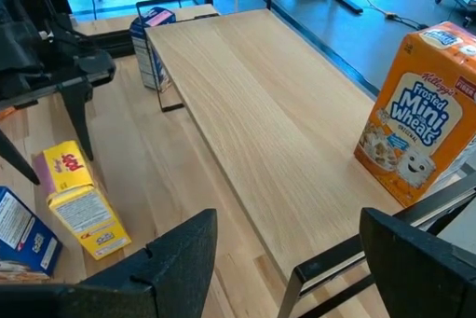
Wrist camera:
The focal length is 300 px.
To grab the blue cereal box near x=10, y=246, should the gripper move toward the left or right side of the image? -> Left.
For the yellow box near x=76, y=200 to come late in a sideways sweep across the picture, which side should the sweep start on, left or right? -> Right.
